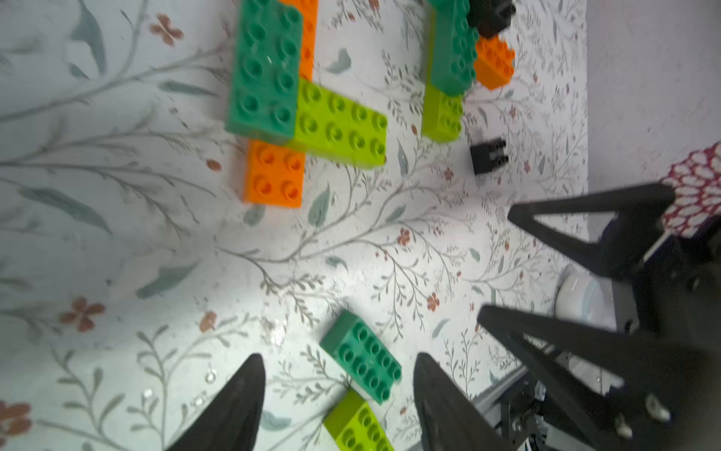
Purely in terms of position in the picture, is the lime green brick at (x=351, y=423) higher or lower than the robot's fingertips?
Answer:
lower
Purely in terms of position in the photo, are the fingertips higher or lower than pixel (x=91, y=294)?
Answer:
lower
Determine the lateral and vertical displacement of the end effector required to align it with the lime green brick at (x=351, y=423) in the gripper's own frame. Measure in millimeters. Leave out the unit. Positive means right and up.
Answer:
[6, -108]
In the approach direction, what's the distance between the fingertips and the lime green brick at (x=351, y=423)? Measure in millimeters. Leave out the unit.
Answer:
36
